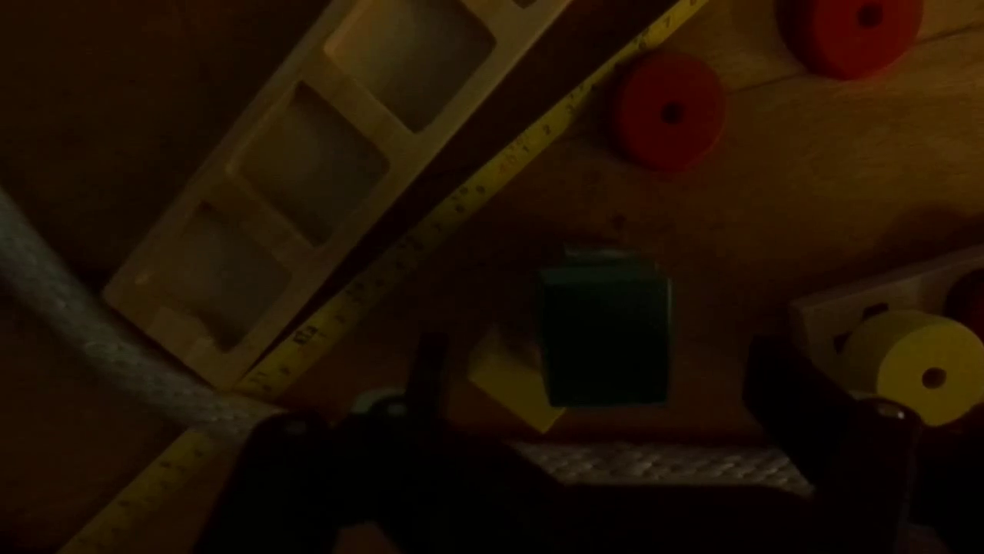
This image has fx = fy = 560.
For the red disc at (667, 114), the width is 36 mm.
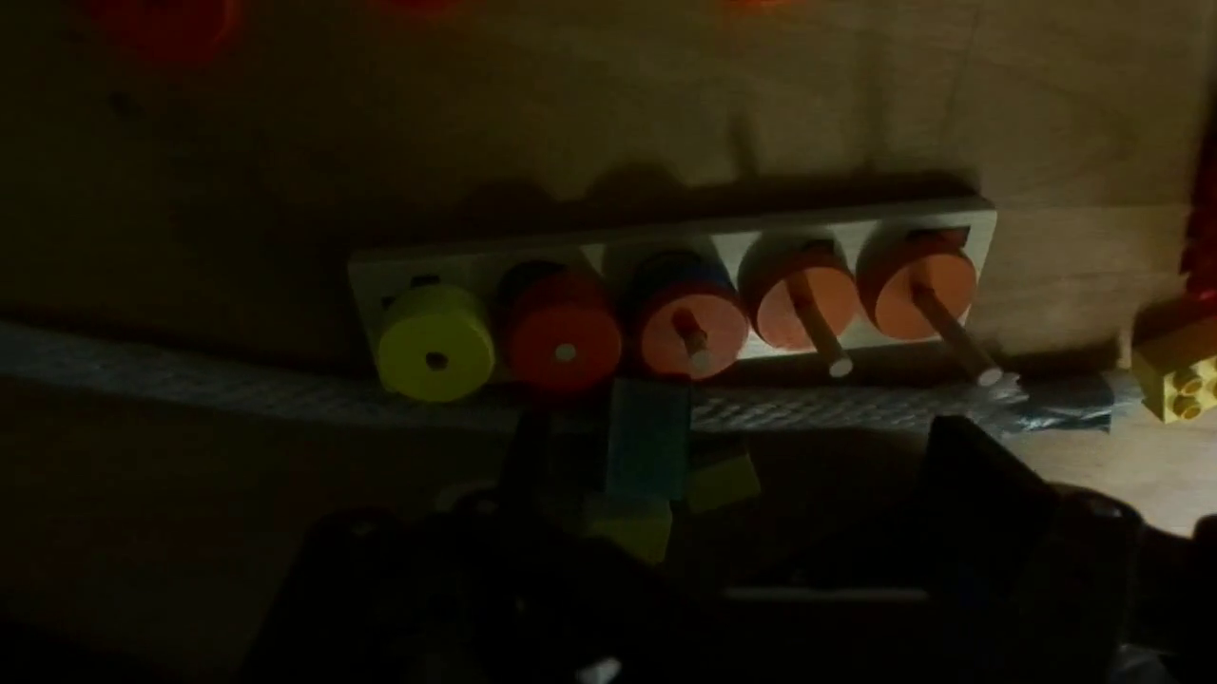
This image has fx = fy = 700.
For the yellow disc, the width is 35 mm.
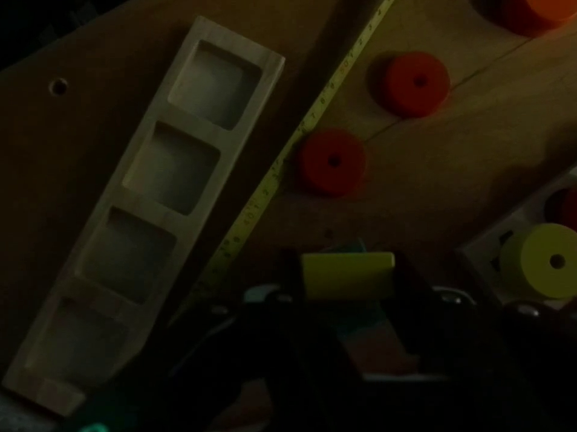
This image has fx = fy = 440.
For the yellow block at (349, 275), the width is 16 mm.
